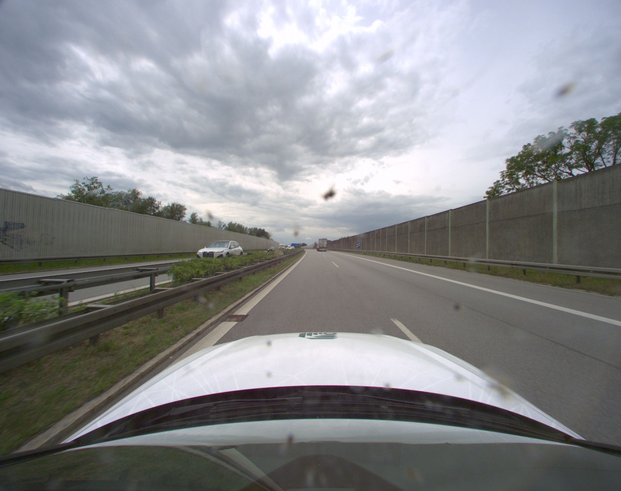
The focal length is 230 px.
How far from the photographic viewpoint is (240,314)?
210 inches

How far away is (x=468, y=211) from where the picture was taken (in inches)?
637

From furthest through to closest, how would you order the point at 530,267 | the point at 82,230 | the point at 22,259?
the point at 82,230 > the point at 22,259 > the point at 530,267

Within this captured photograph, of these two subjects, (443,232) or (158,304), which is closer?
(158,304)

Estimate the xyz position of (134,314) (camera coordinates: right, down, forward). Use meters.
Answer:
(-2.60, 1.01, 3.35)

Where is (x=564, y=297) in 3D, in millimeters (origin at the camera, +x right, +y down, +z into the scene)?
(6724, 1422, 6257)

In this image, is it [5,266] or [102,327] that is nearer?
[102,327]

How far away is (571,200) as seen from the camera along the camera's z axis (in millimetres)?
9655

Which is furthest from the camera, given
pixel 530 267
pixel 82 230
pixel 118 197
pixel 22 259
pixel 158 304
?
pixel 118 197

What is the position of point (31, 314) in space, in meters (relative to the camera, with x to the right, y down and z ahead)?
(-3.18, 0.78, 2.60)

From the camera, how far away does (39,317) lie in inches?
103

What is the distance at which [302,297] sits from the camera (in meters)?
6.96

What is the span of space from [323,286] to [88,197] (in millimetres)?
59324

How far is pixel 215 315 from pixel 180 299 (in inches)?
32.1

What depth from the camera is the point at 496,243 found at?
13.7 meters

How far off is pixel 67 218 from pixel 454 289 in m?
23.8

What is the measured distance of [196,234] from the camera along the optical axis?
1342 inches

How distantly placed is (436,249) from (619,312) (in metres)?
16.1

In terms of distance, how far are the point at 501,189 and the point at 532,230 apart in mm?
25249

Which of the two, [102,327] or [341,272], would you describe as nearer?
[102,327]

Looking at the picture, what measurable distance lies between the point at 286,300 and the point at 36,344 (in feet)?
16.0

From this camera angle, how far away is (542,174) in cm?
2722

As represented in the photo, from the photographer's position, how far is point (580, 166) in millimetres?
23496
